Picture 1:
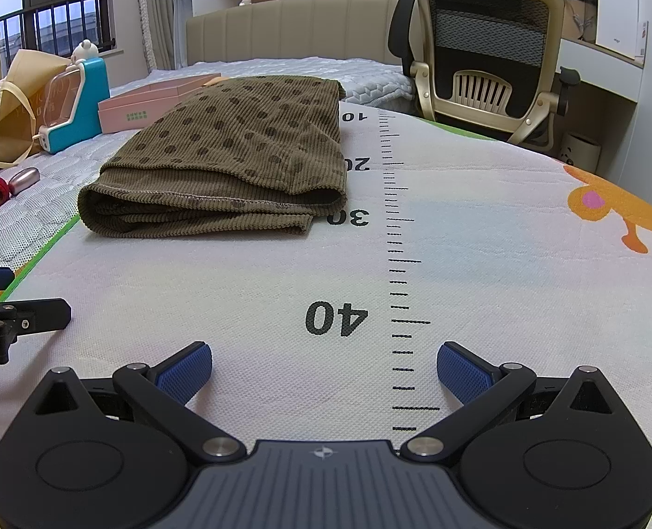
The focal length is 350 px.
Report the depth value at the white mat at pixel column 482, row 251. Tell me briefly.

The depth is 8.4 in.

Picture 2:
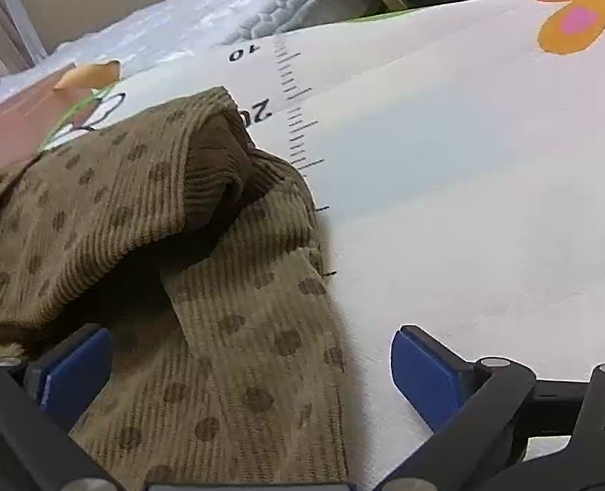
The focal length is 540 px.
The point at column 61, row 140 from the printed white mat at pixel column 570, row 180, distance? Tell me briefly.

Roughly 18.8 in in a straight line.

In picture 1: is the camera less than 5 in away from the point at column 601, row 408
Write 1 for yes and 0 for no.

1

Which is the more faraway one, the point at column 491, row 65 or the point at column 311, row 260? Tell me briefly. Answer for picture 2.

That would be the point at column 491, row 65.

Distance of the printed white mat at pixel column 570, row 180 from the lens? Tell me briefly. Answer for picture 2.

About 8.1 in from the camera.

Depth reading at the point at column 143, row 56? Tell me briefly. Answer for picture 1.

80.4 in.

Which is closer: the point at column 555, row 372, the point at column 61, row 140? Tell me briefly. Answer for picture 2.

The point at column 555, row 372 is closer.

